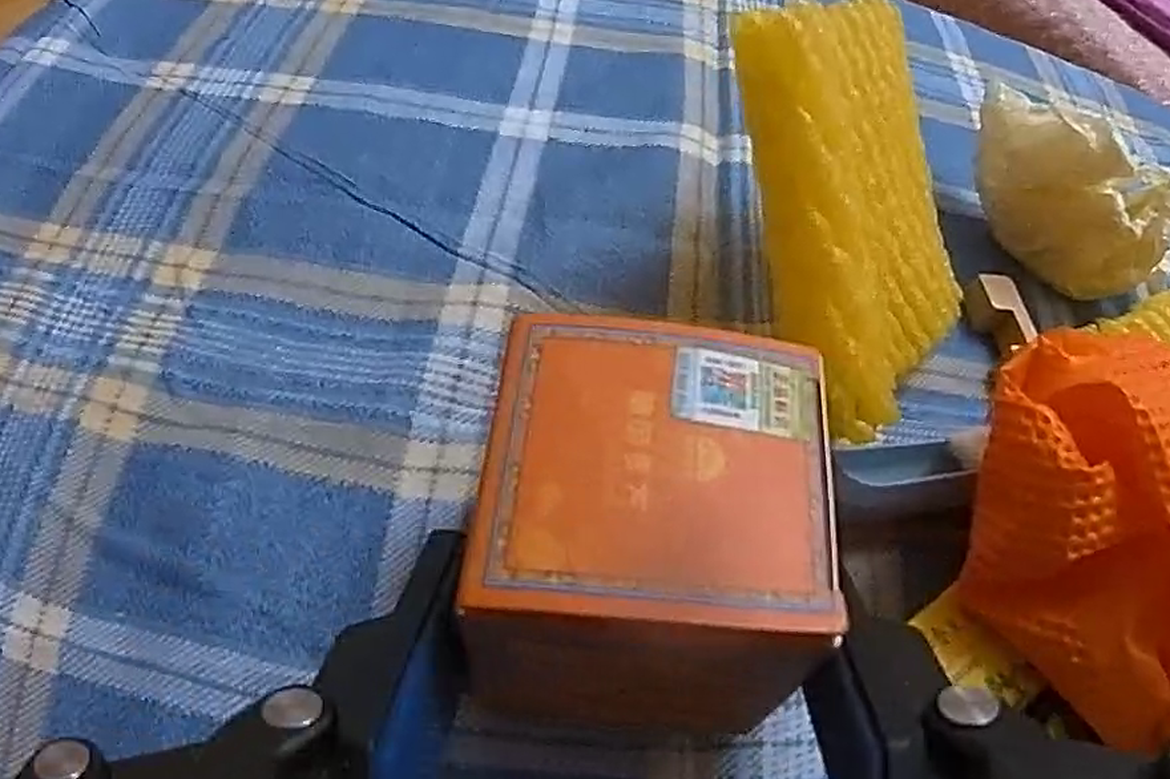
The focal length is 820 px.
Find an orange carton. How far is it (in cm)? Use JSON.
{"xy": [652, 576], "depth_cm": 8.8}
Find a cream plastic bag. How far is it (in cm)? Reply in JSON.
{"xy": [1088, 216], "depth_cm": 19.1}
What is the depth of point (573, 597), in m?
0.085
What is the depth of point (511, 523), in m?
0.091
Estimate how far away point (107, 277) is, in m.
0.155
